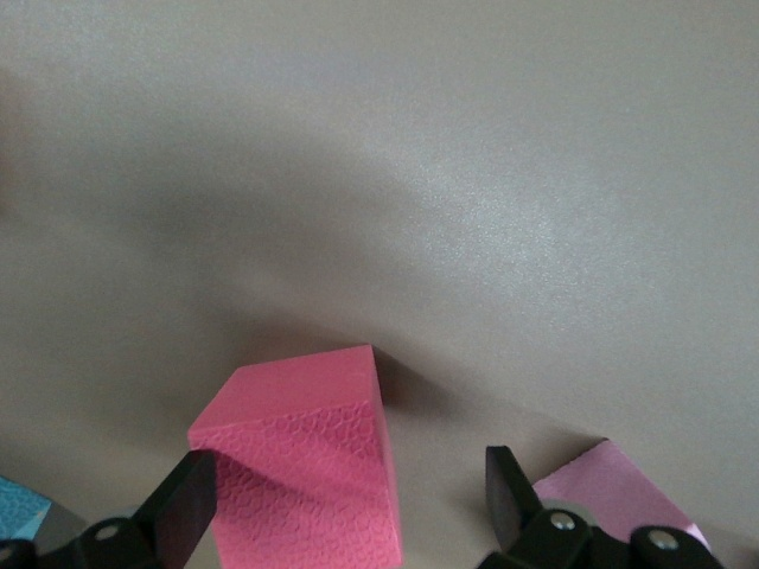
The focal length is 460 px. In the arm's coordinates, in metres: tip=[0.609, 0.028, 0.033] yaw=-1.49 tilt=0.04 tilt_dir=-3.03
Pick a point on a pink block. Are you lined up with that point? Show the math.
Pink block: at (293, 427)
Spot straight below the gripper: (351, 453)
Offset right in the image ≈ -0.016 m
Offset up in the image ≈ 0.020 m
Image right, in the arm's axes = (cos(yaw), sin(yaw)) = (cos(-1.49), sin(-1.49)) = (0.081, -0.997)
Image up, in the arm's axes = (-sin(yaw), cos(yaw)) = (0.997, 0.081)
Move = offset right × image right + offset up × image up = -0.016 × (0.081, -0.997) + 0.020 × (0.997, 0.081) = (0.019, 0.018) m
Goal = tip + move = (0.609, 0.028) + (0.019, 0.018) = (0.628, 0.046) m
Length of the move = √(0.019² + 0.018²) = 0.026 m
Lined up (within 0.02 m)? 0.026 ≥ 0.02, so no
